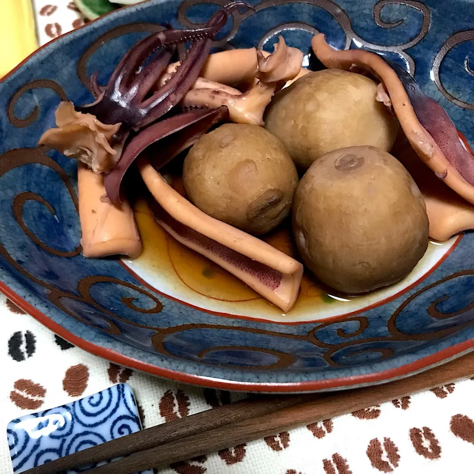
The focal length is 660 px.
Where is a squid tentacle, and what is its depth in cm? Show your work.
Location: (144, 79)
Opposite edges: (99, 119), (243, 2)
Size in the image = sqrt((243 - 99)^2 + (119 - 2)^2) = 186 px
Physical size: about 6.0 cm
Distance from the camera = focal length * physical size / size in the image = 660 * 6.0 / 186 = 21.3 cm
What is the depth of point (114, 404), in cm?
19.8
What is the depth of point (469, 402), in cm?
19.9
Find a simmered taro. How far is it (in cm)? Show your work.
Location: (360, 219)
Opposite edges: (343, 148), (375, 289)
Size in the image = sqrt((375 - 343)^2 + (289 - 148)^2) = 145 px
Physical size: about 4.3 cm
Distance from the camera = focal length * physical size / size in the image = 660 * 4.3 / 145 = 19.6 cm
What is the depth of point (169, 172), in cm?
24.6
